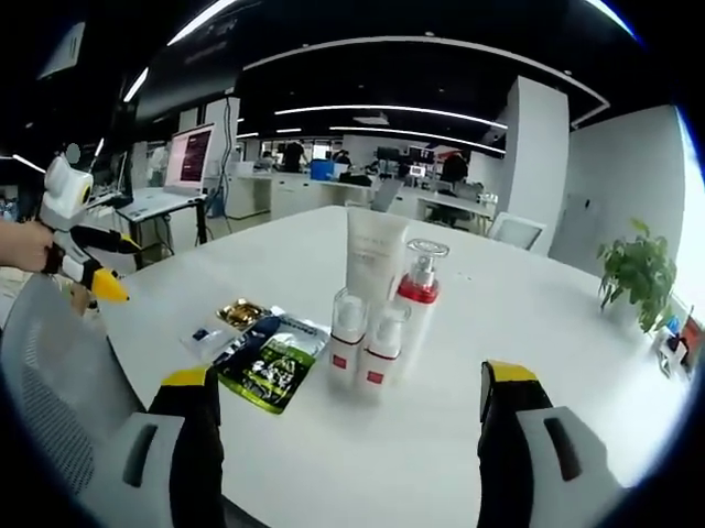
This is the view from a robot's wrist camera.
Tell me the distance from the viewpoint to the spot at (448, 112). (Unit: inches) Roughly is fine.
149 in
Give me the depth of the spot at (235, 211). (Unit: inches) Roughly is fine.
134 in
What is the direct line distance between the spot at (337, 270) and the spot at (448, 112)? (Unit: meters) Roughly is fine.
5.03 m
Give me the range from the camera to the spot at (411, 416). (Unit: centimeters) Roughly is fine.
21 cm
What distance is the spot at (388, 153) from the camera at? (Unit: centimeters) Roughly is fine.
491 cm
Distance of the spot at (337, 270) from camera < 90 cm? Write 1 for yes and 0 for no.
1
